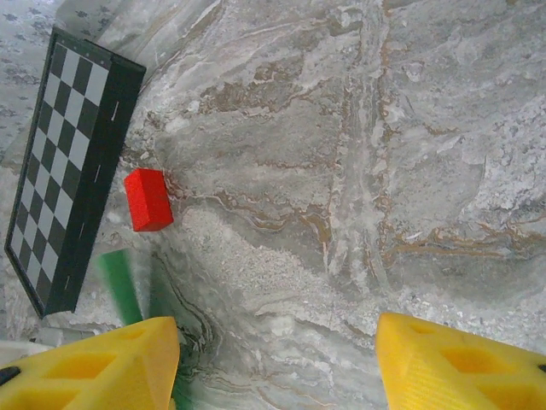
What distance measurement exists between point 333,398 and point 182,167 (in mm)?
248

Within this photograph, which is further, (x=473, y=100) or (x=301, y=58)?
(x=301, y=58)

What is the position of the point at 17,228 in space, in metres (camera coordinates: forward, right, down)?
(0.509, -0.396, 0.036)

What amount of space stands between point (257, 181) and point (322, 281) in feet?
0.326

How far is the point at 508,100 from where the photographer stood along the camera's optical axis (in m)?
0.181

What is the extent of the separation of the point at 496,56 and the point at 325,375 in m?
0.231

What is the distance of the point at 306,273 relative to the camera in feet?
0.828

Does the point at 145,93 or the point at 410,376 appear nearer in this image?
the point at 410,376

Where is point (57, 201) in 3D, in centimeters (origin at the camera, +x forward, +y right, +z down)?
(42.6, -27.9, -0.6)

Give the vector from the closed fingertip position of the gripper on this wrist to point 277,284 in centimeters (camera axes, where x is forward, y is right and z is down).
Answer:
(17.4, 0.2, 2.8)

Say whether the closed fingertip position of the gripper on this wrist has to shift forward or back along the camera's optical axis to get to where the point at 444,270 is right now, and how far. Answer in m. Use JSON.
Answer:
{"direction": "forward", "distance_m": 0.103}

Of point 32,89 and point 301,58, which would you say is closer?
point 301,58

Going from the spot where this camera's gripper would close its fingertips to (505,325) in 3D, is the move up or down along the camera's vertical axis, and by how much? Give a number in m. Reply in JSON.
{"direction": "down", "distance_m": 0.029}

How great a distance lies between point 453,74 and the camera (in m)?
0.197

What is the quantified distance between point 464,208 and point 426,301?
0.060 m

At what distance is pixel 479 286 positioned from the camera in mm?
186

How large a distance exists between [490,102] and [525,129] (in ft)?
0.079

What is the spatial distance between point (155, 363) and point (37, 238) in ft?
1.606

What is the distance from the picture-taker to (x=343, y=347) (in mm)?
233

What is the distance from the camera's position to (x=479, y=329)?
185mm

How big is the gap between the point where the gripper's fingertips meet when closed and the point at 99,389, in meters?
0.048

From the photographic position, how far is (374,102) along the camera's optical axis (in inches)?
8.89

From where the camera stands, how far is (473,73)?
0.627 ft

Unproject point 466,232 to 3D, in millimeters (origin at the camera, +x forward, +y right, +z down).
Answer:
(191, 111, 16)

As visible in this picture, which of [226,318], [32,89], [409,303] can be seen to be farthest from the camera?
[32,89]

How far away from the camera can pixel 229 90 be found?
1.008 feet

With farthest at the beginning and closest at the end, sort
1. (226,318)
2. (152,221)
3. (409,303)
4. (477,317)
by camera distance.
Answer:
(152,221), (226,318), (409,303), (477,317)
